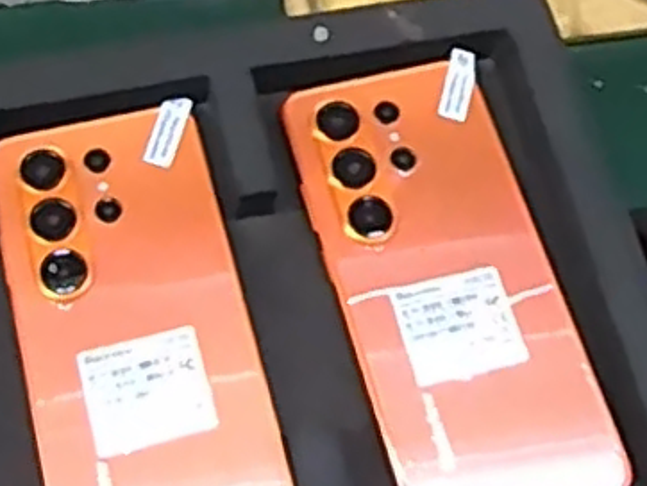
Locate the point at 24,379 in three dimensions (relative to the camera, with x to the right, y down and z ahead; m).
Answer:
(-0.100, 0.046, 0.332)

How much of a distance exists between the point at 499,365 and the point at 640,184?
0.171 meters

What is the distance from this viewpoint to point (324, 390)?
347 mm

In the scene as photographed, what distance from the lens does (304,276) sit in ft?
1.192

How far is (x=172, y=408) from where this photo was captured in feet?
1.096

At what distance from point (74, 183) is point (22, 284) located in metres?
0.041

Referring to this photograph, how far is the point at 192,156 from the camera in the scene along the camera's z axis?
37.2 cm

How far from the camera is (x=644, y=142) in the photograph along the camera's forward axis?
1.623 ft

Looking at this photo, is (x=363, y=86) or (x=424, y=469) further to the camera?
(x=363, y=86)

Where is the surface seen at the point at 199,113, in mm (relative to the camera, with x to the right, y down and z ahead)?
(-47, -49, 377)

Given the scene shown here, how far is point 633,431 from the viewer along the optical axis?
35.2cm

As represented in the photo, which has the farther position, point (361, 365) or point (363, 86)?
point (363, 86)

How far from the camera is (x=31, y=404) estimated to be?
32.9 cm

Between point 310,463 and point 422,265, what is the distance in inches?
3.22

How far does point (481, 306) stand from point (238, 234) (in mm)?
90

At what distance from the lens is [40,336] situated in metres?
0.338

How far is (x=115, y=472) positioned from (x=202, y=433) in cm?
3.1

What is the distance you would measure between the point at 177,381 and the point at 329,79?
0.128m

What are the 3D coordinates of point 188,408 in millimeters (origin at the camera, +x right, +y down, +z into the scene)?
(-45, 55, 335)

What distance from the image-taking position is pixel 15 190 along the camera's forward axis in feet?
1.159
